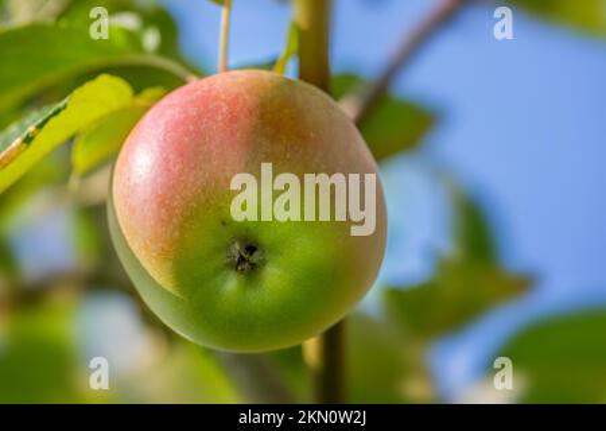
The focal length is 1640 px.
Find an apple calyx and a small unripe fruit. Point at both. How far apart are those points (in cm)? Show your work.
Apple calyx: pixel (244, 256), depth ~ 40.2 cm
Small unripe fruit: pixel (204, 226), depth ~ 39.3 cm
Offset across the image ~ 1.2 cm
Depth offset = 40.2 - 39.3 = 0.9 cm
Straight-line distance = sqrt(offset across the image**2 + depth offset**2) = sqrt(1.2**2 + 0.9**2) = 1.5 cm
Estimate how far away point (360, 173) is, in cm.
39.9
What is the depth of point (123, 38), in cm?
46.8
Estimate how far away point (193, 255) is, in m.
0.397
